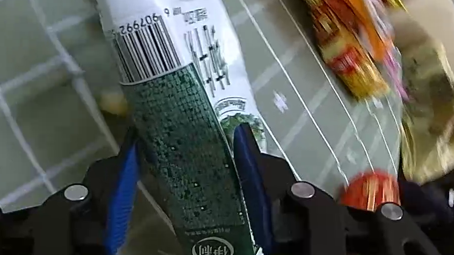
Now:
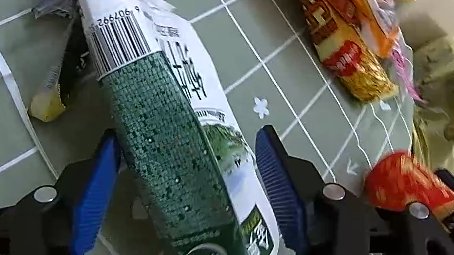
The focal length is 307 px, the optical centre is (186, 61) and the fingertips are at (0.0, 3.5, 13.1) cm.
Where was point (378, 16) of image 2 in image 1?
[378, 26]
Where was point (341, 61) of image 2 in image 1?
[343, 62]
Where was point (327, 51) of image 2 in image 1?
[331, 53]
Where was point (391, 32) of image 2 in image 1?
[386, 39]
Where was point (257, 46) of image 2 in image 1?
[274, 48]
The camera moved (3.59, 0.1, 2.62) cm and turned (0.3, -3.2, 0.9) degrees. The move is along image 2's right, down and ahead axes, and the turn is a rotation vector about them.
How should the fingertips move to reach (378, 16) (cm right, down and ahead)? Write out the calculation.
Match in image 1: (378, 26)
Lens distortion: too large to triangulate
Depth ~ 18.4 cm
Right of the camera ~ 13.5 cm
Down from the camera ~ -3.2 cm
Offset = (right, down, depth) - fingertips = (13.5, -3.2, 18.4) - (0.0, 3.5, 13.1) = (13.5, -6.7, 5.3) cm
Would closing now pinch that exact spot? no
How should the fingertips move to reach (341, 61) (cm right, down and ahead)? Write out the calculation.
Match in image 1: (343, 62)
Lens distortion: too large to triangulate
Depth ~ 22.6 cm
Right of the camera ~ 12.5 cm
Down from the camera ~ 0.0 cm
Offset = (right, down, depth) - fingertips = (12.5, 0.0, 22.6) - (0.0, 3.5, 13.1) = (12.5, -3.5, 9.5) cm
Would closing now pinch that exact spot? no
